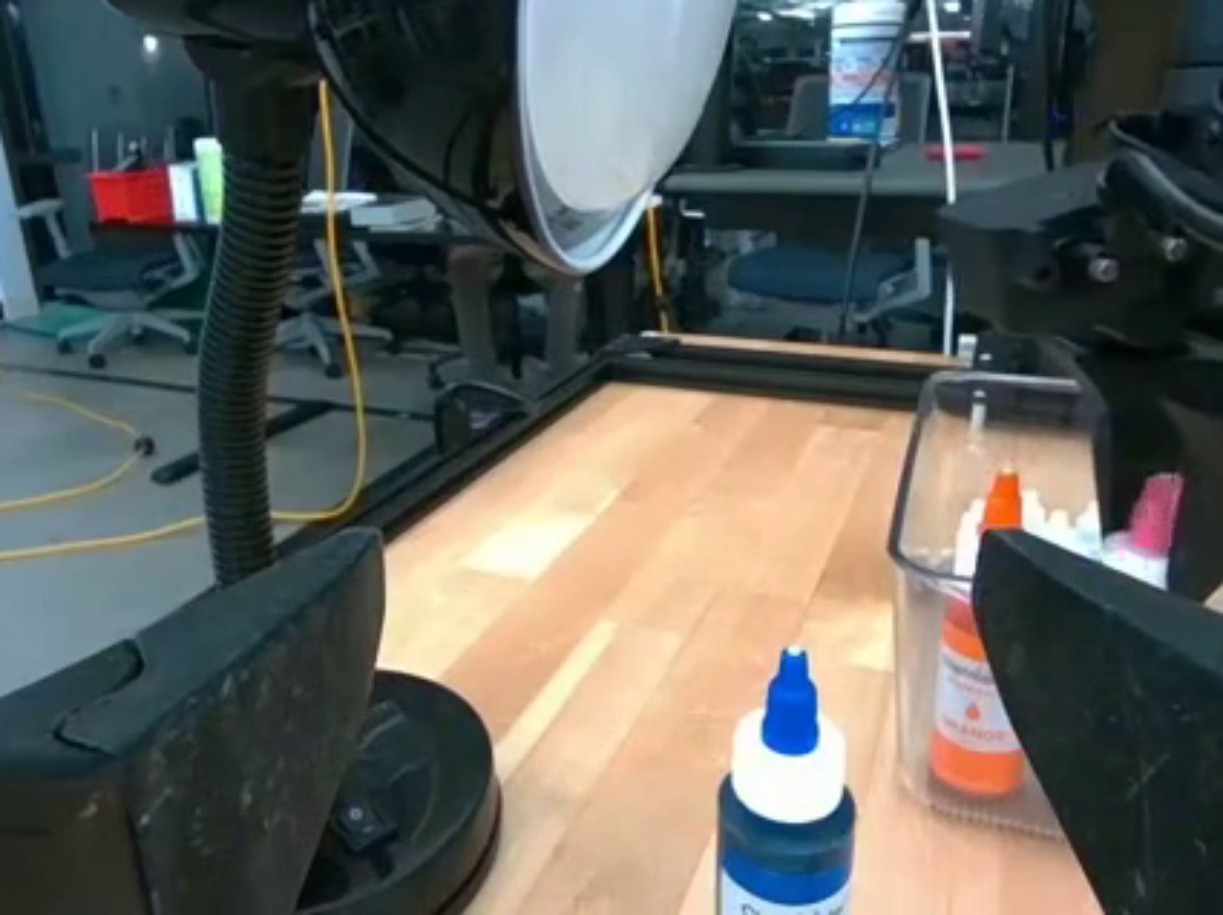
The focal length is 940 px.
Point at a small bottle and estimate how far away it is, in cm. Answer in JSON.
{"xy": [784, 798], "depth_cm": 21.5}
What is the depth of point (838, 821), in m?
0.219
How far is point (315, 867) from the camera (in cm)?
27.6
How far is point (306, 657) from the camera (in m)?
0.083
